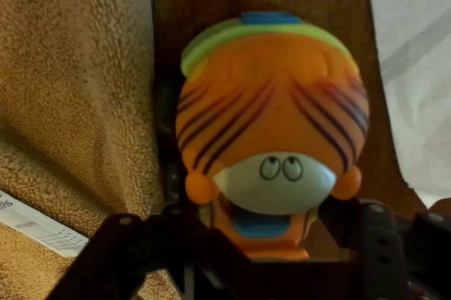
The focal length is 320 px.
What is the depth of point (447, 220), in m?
0.12
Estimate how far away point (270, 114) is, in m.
0.12
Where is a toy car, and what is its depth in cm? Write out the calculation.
Pixel: (272, 119)
Edges: (175, 127), (365, 143)
Apparent size = √((365 - 175)² + (143 - 127)²) = 191 px
Real size ≈ 7.5 cm
Depth = focal length × real size / apparent size = 320 × 7.5 / 191 = 12.6 cm
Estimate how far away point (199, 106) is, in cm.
12.2
